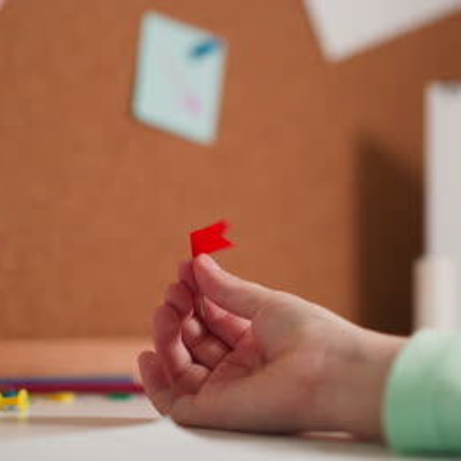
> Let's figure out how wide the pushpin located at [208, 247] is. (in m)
~0.016 m
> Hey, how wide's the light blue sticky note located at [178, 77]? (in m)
~0.080 m
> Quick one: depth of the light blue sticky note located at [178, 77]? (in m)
~0.724 m
